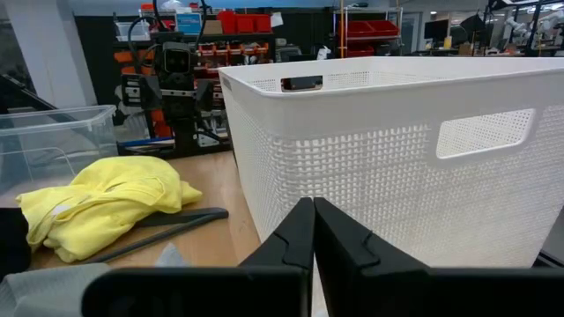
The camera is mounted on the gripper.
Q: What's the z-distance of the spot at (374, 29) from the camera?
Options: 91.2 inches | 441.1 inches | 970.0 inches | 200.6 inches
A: 200.6 inches
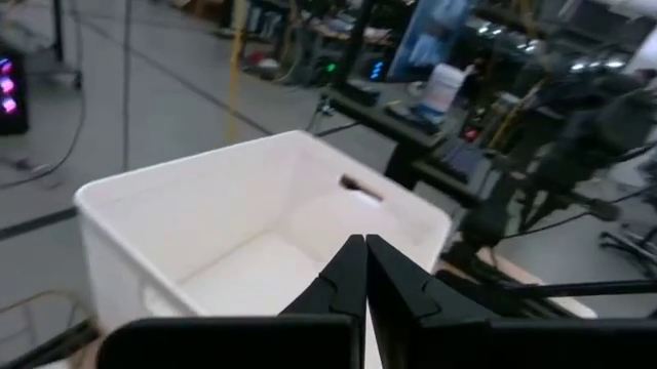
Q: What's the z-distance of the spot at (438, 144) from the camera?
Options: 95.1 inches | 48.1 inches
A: 48.1 inches
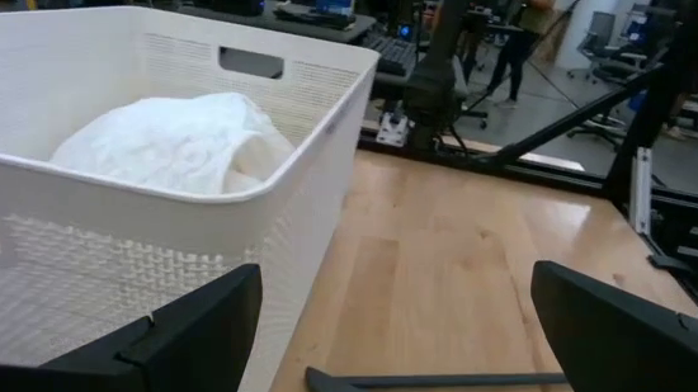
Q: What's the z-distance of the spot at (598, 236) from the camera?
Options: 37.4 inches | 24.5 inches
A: 24.5 inches
